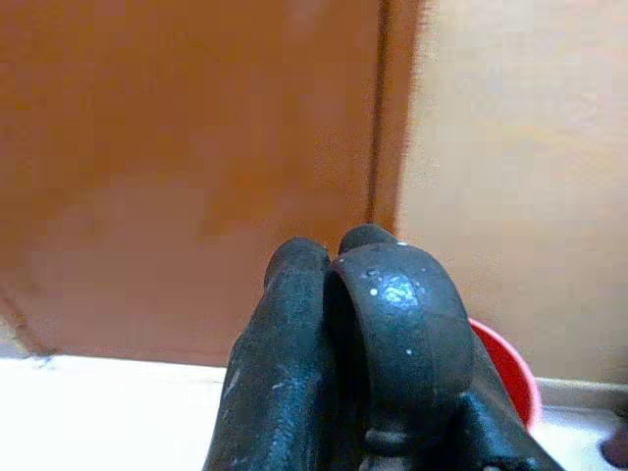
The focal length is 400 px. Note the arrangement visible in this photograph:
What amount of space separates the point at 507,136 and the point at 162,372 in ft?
2.737

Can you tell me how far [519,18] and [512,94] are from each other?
74mm

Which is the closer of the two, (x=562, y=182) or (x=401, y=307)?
(x=401, y=307)

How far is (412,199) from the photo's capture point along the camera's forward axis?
51.5cm

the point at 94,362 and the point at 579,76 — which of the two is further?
the point at 94,362

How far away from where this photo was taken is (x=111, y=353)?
2.877 feet

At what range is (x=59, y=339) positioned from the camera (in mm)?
874

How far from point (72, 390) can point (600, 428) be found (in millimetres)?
1102

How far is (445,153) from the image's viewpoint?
0.467 metres

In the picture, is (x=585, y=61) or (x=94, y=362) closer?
(x=585, y=61)

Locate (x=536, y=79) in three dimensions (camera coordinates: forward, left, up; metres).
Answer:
(0.399, -0.225, 0.152)

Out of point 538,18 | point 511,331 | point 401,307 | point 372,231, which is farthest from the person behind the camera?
point 511,331

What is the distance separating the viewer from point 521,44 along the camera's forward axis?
0.380 metres

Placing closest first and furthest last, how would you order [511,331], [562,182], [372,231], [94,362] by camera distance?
[372,231] → [562,182] → [511,331] → [94,362]

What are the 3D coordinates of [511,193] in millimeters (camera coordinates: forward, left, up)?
(486, -243, 45)

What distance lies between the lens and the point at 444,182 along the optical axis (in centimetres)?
49.1

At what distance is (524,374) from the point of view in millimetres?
561

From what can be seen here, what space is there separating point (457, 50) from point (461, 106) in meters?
0.059

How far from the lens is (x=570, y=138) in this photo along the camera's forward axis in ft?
1.422

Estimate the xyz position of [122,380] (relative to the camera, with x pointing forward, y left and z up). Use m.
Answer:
(0.894, 0.435, -0.341)

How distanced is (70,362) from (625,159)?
1122 millimetres

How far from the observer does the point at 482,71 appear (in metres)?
0.402

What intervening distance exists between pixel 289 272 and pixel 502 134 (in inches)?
17.38
